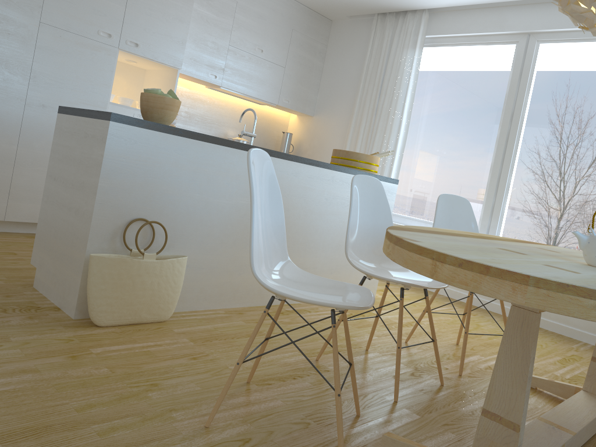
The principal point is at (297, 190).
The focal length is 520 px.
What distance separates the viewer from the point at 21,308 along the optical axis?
2.33 meters

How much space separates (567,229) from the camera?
422 centimetres

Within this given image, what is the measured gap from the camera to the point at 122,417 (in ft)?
5.20

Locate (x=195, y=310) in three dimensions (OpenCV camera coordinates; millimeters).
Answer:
(-561, 653, 2812)

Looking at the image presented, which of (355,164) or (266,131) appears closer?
(355,164)

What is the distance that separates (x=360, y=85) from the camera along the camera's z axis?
18.4 ft

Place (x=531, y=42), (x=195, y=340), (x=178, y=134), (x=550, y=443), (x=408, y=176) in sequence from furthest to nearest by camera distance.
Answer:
(x=408, y=176), (x=531, y=42), (x=178, y=134), (x=195, y=340), (x=550, y=443)

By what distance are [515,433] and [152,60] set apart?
388cm

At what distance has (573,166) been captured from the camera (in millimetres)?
4235

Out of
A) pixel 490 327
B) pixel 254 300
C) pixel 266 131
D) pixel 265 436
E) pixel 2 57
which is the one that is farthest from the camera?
pixel 266 131

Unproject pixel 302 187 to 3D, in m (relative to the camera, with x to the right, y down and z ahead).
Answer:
(0.03, -0.02, 3.27)

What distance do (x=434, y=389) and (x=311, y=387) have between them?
0.63 m

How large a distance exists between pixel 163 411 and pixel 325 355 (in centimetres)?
101

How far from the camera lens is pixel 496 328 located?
382 cm

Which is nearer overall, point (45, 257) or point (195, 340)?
point (195, 340)

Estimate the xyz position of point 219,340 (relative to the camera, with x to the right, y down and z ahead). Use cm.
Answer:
(-37, 70, 242)

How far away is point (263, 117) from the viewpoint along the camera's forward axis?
6.10 m

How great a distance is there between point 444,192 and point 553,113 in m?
1.17

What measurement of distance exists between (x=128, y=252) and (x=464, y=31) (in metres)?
3.89

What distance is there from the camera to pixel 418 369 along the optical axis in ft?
8.44

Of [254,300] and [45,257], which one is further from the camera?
[254,300]

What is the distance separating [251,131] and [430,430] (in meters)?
4.50

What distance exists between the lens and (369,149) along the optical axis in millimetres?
5392
